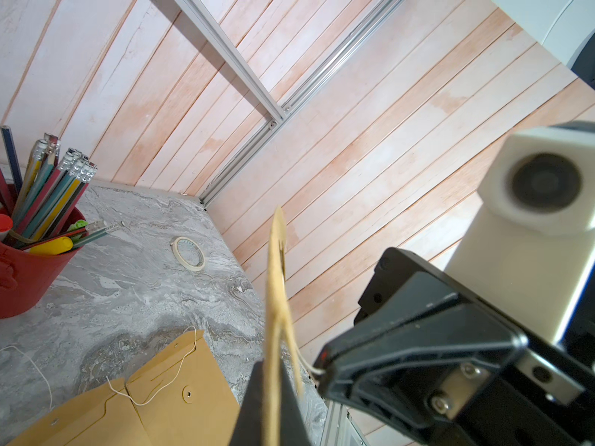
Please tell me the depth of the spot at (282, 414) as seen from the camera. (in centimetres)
Close to 6.7 centimetres.
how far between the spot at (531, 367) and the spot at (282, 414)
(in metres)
About 0.109 metres, straight-line.
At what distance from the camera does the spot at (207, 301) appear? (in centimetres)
It's 54.6 centimetres away.
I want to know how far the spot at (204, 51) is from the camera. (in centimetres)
It's roughly 48.9 centimetres from the lens.
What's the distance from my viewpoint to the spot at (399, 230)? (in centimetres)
That's 74.4 centimetres.
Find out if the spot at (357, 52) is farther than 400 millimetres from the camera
yes
